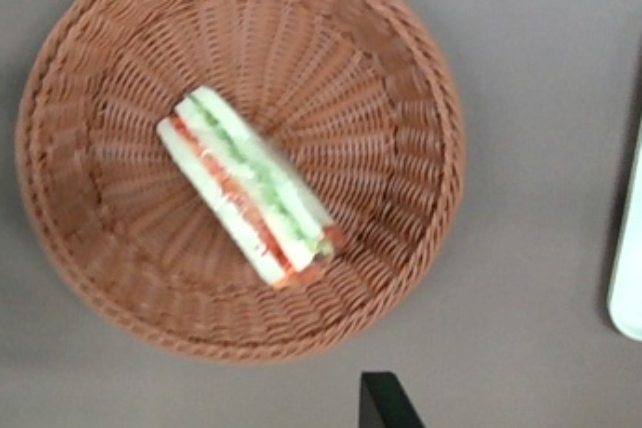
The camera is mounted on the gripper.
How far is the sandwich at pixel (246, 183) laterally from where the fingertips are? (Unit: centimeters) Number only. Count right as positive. 1.7
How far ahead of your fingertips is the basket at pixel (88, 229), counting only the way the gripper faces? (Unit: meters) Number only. 0.346
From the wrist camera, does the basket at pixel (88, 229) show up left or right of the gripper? left
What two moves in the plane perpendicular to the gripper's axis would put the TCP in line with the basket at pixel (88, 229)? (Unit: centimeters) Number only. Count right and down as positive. [-9.5, 6.6]
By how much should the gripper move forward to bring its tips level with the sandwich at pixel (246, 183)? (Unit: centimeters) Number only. 27.7
